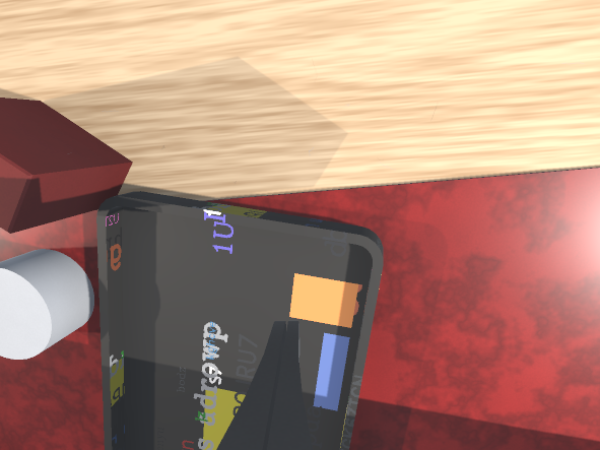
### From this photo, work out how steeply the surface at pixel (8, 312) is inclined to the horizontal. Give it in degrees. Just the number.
0

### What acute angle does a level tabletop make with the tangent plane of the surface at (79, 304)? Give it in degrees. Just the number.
90

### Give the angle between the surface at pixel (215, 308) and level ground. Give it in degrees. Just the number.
0

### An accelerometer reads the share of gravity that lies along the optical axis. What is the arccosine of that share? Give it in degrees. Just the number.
16

